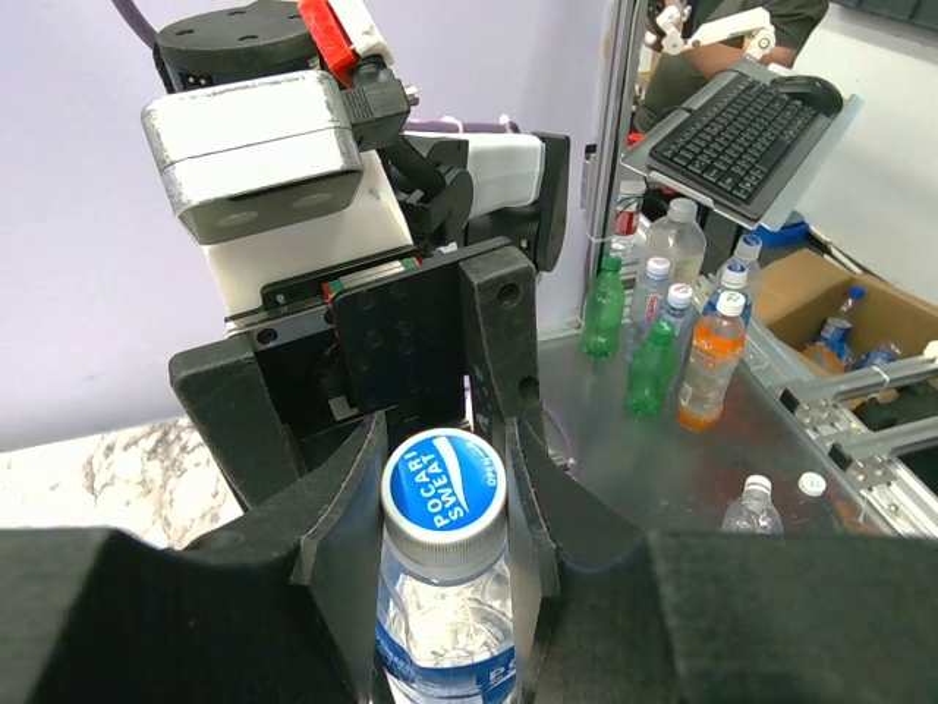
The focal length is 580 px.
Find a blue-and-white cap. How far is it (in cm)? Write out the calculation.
Location: (444, 490)
Edges: (444, 429), (444, 580)
Size in the image = 580 - 429 = 151 px
Physical size: about 3.3 cm
Depth = focal length * physical size / size in the image = 580 * 3.3 / 151 = 12.7 cm
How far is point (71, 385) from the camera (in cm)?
84.2
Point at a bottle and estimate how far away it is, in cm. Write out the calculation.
Location: (718, 343)
Edges: (690, 354), (736, 365)
Size in the image = sqrt((736 - 690)^2 + (365 - 354)^2) = 47 px
Physical size: about 5.8 cm
Depth = focal length * physical size / size in the image = 580 * 5.8 / 47 = 71.6 cm
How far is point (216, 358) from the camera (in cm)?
14.7
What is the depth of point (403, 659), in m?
0.153
